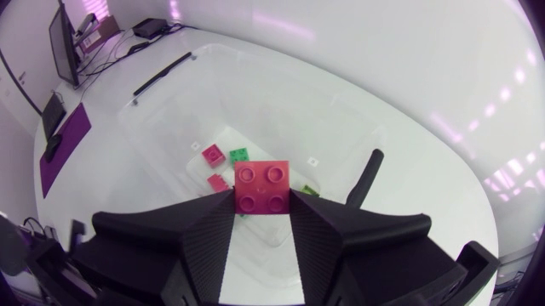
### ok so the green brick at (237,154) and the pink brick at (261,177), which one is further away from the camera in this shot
Comparing the pink brick at (261,177) and the green brick at (237,154), the more distant object is the green brick.

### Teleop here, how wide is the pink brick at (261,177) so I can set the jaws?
The pink brick at (261,177) is roughly 29 mm across.

